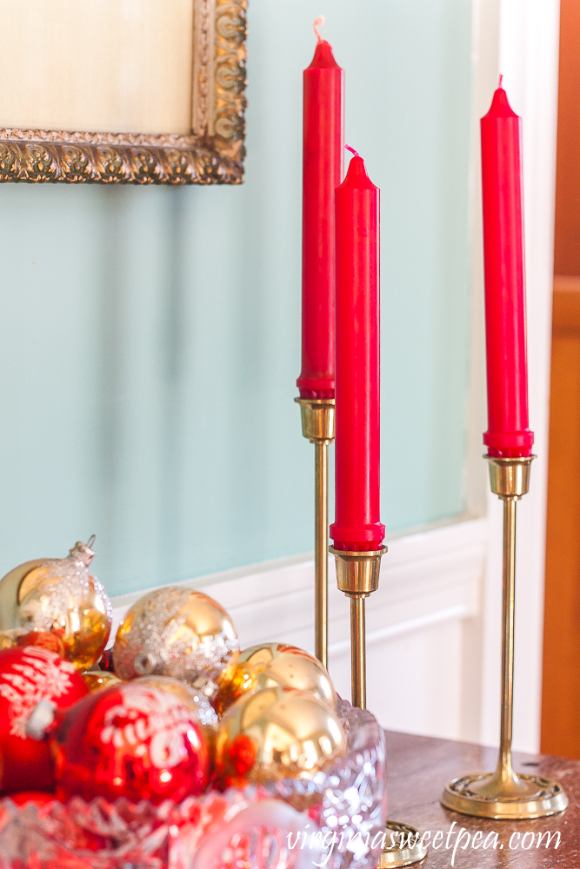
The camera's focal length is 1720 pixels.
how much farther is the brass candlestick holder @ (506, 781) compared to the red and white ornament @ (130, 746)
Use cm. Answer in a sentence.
The brass candlestick holder @ (506, 781) is farther by 34 cm.
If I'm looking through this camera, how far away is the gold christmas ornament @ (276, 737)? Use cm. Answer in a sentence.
It's about 71 cm away.
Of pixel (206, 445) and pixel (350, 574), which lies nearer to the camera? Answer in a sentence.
Pixel (350, 574) is nearer the lens.
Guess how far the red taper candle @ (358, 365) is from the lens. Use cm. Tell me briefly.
About 89 cm.
